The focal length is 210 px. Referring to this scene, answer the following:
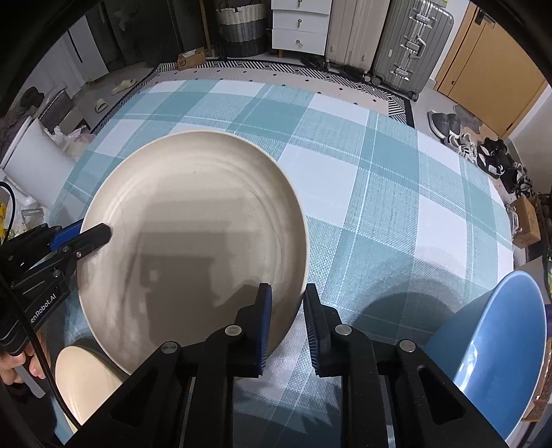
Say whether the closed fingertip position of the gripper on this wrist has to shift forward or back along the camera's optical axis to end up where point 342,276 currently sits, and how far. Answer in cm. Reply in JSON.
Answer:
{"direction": "forward", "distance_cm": 5.0}

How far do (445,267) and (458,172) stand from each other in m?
0.167

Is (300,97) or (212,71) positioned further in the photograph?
(212,71)

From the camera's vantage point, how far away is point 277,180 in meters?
0.150

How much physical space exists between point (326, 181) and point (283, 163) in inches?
1.95

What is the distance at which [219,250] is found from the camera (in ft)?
0.503

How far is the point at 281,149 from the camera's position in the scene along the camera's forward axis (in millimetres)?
223

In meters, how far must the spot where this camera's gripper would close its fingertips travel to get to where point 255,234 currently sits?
0.052

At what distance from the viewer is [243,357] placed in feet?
0.212

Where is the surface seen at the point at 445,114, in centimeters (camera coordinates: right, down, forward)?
(111.1, -86.1, 97.8)

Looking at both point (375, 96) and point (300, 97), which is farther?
point (375, 96)

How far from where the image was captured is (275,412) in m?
0.139

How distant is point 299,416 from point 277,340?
0.348ft

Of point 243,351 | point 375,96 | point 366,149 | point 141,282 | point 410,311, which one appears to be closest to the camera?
point 243,351

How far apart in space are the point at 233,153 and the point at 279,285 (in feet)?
0.358

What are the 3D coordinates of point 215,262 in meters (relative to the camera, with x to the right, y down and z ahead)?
(-0.054, 0.019, 0.151)

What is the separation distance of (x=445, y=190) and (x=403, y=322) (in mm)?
181

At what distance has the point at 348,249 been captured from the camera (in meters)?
0.187

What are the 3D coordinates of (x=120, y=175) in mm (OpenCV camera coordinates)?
(-147, -55, 138)

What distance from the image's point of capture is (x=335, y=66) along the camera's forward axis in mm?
1140

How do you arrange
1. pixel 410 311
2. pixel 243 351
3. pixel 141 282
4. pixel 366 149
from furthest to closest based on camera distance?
pixel 366 149, pixel 410 311, pixel 141 282, pixel 243 351

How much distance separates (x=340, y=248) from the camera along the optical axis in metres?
0.187

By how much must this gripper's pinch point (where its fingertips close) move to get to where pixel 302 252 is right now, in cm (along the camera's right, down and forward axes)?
(0.9, -2.7, 0.3)

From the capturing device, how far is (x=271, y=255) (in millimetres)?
147

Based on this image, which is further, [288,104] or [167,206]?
[288,104]

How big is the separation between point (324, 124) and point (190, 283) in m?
0.235

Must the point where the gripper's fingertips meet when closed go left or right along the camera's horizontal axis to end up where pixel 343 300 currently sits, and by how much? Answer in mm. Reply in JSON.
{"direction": "right", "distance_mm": 47}
